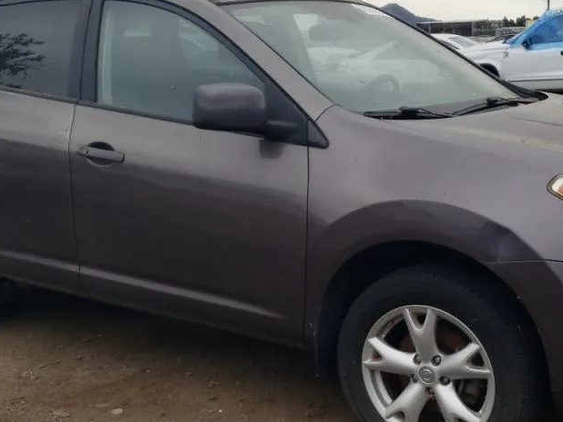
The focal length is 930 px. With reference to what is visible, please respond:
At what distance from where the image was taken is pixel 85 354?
4.61 m

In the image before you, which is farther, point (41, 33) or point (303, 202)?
point (41, 33)

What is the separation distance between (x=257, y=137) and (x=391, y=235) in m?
0.70

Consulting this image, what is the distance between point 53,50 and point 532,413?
2.69 meters

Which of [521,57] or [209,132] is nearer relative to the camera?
[209,132]

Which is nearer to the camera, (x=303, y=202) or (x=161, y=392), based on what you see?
(x=303, y=202)

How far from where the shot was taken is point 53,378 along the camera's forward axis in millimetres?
4320

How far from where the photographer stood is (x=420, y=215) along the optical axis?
3.12m

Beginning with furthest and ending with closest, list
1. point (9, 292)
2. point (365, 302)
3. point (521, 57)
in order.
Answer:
1. point (521, 57)
2. point (9, 292)
3. point (365, 302)

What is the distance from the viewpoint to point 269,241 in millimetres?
3508

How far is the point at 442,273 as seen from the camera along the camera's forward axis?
10.3 feet

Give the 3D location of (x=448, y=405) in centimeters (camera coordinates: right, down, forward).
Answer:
(58, 67, 317)

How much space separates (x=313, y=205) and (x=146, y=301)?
39.8 inches

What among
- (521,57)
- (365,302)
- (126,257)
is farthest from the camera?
(521,57)

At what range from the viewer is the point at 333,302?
3442 millimetres

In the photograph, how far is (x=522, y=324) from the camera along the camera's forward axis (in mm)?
3036

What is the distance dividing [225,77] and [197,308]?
934mm

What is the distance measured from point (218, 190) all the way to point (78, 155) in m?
0.78

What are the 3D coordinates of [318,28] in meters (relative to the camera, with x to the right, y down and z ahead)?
(0.16, -0.79, 4.11)

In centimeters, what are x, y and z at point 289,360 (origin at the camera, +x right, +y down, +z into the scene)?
(4, 71, 442)

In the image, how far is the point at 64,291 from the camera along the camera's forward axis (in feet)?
14.2

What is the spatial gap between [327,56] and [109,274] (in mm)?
1326

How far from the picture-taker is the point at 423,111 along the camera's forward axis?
361cm
